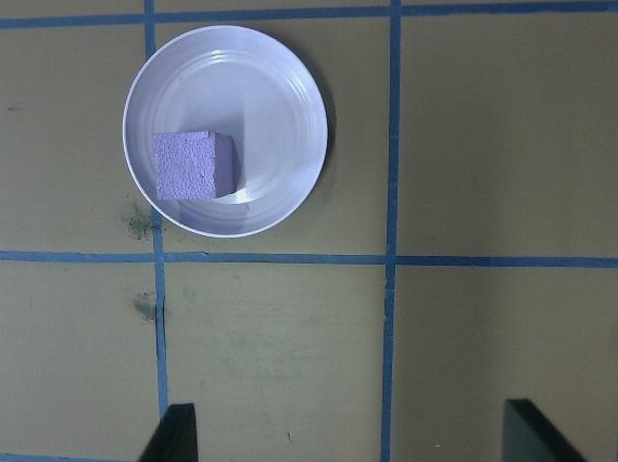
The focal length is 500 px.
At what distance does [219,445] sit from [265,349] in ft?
0.401

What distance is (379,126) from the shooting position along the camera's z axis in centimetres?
49.0

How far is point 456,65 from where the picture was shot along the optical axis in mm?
476

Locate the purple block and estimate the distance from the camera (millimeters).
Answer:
[194, 166], 445 millimeters

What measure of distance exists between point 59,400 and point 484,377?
46.3 centimetres

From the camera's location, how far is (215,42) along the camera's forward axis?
0.478 m

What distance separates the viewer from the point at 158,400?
0.550m

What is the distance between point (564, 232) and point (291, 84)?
0.989ft

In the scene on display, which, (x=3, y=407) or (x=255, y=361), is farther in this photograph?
(x=3, y=407)

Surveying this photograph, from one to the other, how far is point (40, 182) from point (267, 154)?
0.245m

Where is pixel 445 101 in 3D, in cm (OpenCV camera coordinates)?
(13.1, -12.5, 48.1)

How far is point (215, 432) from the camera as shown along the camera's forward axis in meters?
0.549

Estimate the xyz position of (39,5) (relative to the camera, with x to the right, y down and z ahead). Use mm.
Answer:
(-272, -228, 504)

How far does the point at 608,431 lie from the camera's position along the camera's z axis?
1.671 feet

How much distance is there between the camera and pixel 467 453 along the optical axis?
52.6 cm

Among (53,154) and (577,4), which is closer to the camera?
(577,4)

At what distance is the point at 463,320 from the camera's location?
0.508 metres

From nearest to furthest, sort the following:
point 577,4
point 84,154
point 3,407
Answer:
point 577,4, point 84,154, point 3,407
